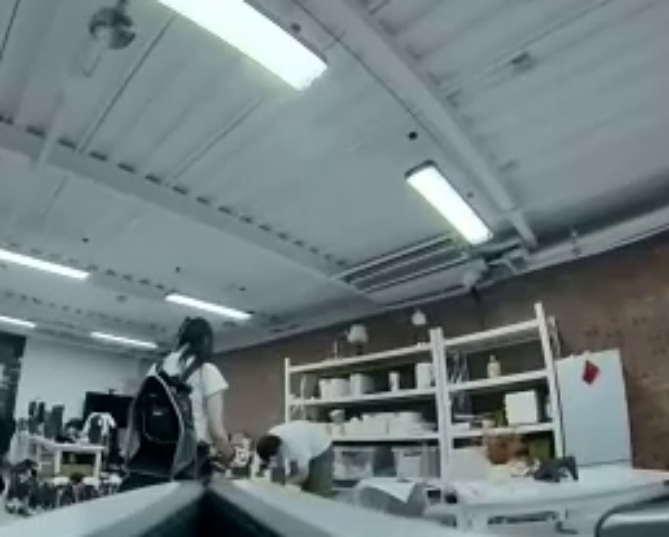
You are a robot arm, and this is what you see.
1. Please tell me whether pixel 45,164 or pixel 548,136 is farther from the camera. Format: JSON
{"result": "pixel 548,136"}
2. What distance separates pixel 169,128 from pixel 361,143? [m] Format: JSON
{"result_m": 1.37}
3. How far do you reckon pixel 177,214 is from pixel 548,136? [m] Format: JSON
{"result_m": 3.00}
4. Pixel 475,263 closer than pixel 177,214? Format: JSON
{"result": false}
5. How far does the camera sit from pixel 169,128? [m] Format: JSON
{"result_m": 2.43}
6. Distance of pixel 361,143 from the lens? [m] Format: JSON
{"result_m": 2.88}
